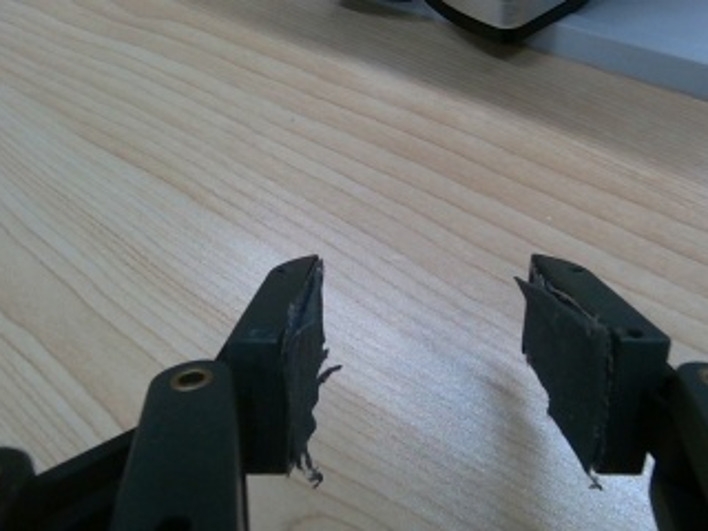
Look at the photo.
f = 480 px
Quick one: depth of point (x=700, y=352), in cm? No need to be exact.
Looks like 12 cm.
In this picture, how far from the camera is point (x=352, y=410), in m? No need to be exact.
That's 0.13 m.
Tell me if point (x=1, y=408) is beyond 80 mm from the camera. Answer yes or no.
Yes.
